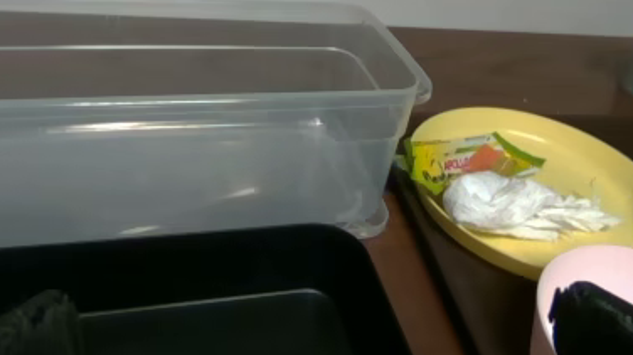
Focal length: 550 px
[request] need width of the white scrap at (504, 206)
Measure in millimeters. Tell me briefly.
[reply] 37 millimeters, roughly.
[request] For this photo, is the black tray at (238, 323) or the white scrap at (504, 206) closer to the camera? Answer in a sentence.
[reply] The black tray is in front.
